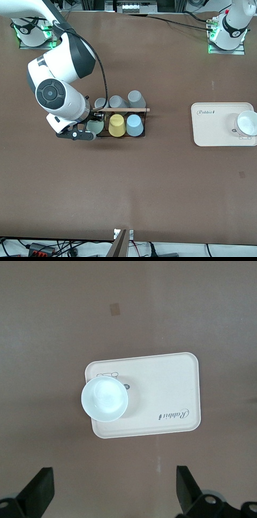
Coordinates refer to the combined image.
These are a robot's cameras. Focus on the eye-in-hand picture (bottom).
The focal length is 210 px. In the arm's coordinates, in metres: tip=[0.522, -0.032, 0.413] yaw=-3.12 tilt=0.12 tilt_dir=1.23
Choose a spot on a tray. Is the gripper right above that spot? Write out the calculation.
Tray: at (178, 390)
Spot straight below the gripper: (131, 384)
Offset right in the picture: about 0.130 m
Offset up in the picture: about -0.017 m
Picture right, in the arm's axes = (cos(yaw), sin(yaw)) = (cos(-3.12), sin(-3.12)) = (-1.000, -0.022)
Picture up, in the arm's axes = (-sin(yaw), cos(yaw)) = (0.022, -1.000)
Move = offset right * picture right + offset up * picture up = 0.130 * (-1.000, -0.022) + (-0.017) * (0.022, -1.000) = (-0.130, 0.014) m
Goal = tip + move = (0.522, -0.032) + (-0.130, 0.014) = (0.392, -0.018) m
Length of the move = sqrt((-0.130)^2 + 0.014^2) = 0.131 m
Lined up (within 0.02 m)? 0.131 >= 0.02, so no
